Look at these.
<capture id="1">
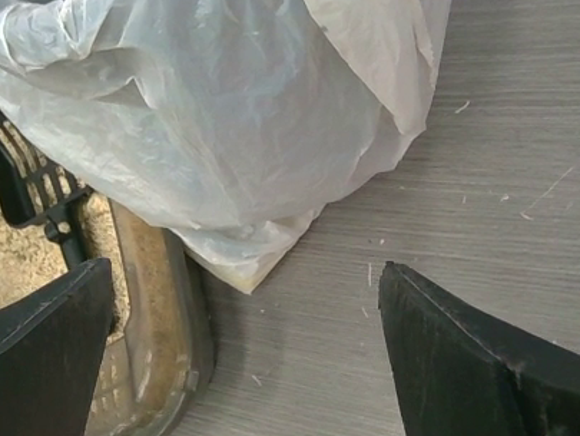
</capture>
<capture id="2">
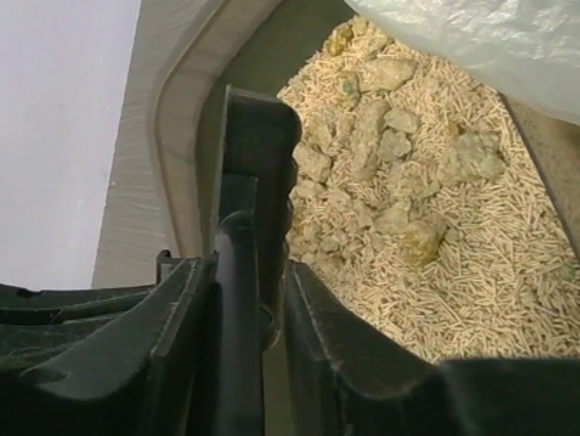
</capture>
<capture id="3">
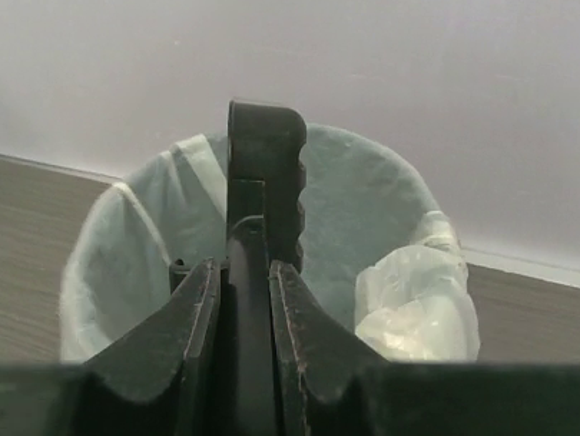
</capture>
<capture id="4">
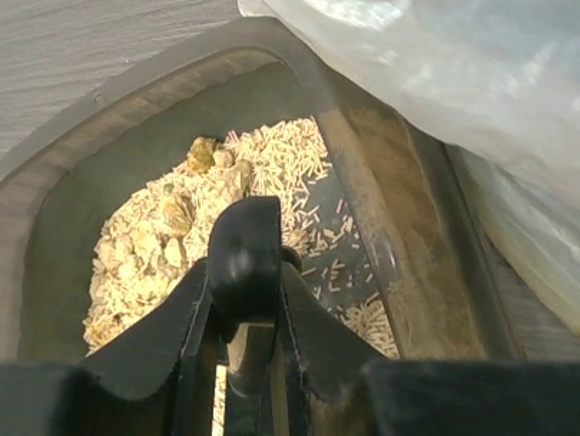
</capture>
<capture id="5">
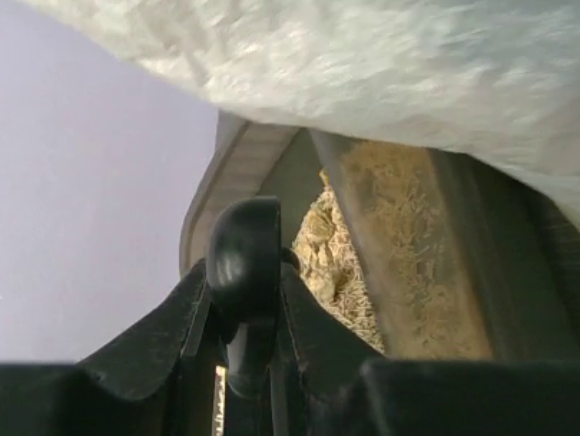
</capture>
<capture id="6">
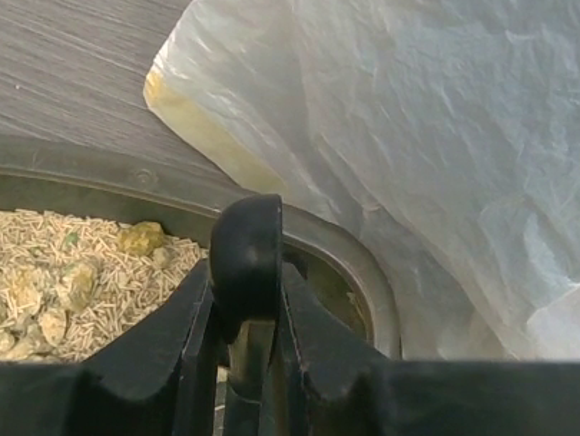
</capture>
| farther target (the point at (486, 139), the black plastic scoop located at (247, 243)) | The point at (486, 139) |
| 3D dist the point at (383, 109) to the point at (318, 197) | 11 centimetres |
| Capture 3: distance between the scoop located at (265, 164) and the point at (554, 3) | 36 centimetres |
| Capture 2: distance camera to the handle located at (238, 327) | 12 centimetres |
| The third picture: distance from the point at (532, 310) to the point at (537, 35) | 29 centimetres |
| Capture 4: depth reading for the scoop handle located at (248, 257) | 11 centimetres |
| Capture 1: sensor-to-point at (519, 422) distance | 8 centimetres |
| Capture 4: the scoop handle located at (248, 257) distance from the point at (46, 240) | 27 centimetres |
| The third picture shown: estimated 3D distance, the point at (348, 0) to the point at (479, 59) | 12 centimetres |
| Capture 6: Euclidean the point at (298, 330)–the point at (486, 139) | 8 centimetres |
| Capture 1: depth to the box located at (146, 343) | 36 centimetres |
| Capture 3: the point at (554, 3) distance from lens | 44 centimetres |
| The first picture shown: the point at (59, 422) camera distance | 11 centimetres |
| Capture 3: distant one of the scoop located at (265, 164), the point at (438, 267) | The point at (438, 267) |
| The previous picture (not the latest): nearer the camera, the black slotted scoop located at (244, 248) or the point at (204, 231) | The black slotted scoop located at (244, 248) |
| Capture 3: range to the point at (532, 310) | 61 centimetres |
